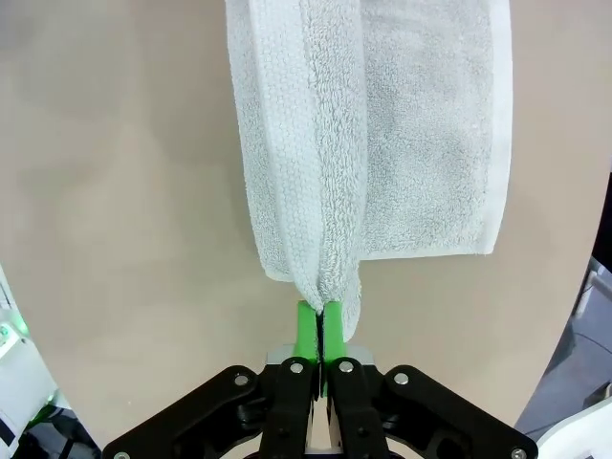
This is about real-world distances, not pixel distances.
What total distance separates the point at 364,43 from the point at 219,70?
0.095 m

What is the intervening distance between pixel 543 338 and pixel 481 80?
11.29 inches

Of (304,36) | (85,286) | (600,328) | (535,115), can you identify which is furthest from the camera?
(600,328)

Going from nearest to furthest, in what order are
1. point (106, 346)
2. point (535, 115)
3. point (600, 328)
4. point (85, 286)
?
point (535, 115) < point (85, 286) < point (106, 346) < point (600, 328)

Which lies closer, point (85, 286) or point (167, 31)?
point (167, 31)

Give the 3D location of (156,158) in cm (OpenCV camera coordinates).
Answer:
(-10.4, -5.3, 21.9)

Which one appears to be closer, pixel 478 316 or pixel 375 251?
pixel 375 251

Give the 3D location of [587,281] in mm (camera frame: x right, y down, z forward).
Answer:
(1472, 241, 1386)

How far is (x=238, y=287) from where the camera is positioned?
262 mm

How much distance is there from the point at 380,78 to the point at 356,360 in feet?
0.583

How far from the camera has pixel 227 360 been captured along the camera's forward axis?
0.291 meters

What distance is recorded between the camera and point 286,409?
3.44 inches

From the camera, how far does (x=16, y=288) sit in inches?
10.00

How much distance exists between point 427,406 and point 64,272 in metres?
0.296

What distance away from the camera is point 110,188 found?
22.5cm

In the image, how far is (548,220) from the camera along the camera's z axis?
0.256m

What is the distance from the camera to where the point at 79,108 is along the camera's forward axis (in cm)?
20.0

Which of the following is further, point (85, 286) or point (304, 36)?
point (85, 286)

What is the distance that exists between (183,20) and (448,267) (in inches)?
10.59

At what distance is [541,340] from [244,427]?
0.363 meters

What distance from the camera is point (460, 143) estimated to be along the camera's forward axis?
226 millimetres

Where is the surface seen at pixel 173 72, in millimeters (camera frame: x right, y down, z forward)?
(-88, -107, 198)

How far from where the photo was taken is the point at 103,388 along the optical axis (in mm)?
307
